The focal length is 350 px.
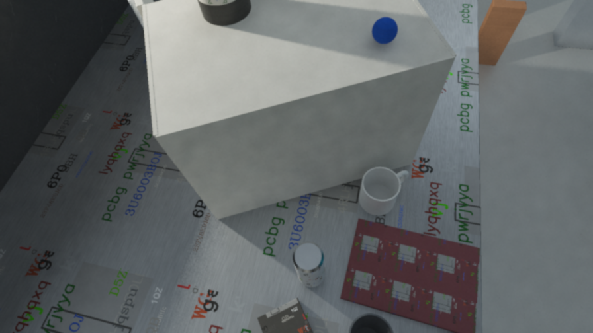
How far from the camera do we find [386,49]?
549mm

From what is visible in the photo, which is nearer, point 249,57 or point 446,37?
point 249,57

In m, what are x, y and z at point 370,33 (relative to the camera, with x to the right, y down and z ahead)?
(0.120, -0.214, 0.570)

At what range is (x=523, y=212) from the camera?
4.826 ft

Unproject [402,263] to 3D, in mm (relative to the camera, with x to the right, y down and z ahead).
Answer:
(207, 190, 693)

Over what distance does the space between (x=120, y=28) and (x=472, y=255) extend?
1.179 m

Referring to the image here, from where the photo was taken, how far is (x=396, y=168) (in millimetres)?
809

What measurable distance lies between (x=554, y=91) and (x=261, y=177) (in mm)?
1765

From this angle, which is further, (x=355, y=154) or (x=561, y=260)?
(x=561, y=260)

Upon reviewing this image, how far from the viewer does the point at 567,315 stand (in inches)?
50.17

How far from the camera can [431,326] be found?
2.126ft

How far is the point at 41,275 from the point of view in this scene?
29.66 inches

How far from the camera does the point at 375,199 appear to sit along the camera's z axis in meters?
0.695

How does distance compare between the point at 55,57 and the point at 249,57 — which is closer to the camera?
the point at 249,57

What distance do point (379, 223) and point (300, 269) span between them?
0.229m

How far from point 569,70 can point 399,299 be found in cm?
182.3

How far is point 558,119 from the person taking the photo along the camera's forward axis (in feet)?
5.496
